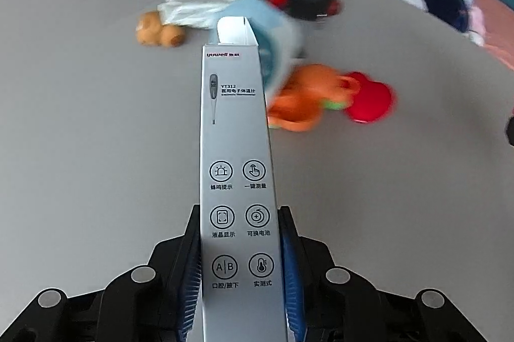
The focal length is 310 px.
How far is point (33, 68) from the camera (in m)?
0.251
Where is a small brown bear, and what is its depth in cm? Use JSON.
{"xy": [153, 32], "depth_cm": 26.2}
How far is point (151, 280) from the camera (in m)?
0.073
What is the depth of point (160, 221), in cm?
18.9
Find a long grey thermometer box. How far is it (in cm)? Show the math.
Pixel: (242, 273)
Edges: (200, 206), (275, 201)
Size in pixels = √((275 − 200)² + (206 − 201)²) = 75 px
Actual size ≈ 2.5 cm
Distance from the camera = focal length × actual size ÷ size in pixels = 310 × 2.5 ÷ 75 = 10.3 cm
